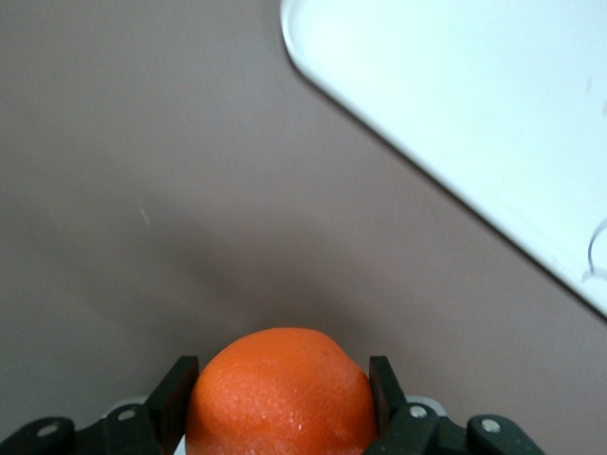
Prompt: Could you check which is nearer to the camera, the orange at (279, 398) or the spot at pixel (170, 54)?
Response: the orange at (279, 398)

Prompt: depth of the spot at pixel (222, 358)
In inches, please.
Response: 5.5 in

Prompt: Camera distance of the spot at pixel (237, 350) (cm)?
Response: 14.2 cm

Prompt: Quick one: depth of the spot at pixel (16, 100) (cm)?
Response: 21.6 cm

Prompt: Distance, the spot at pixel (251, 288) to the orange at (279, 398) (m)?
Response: 0.123 m

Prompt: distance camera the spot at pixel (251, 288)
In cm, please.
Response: 24.2 cm

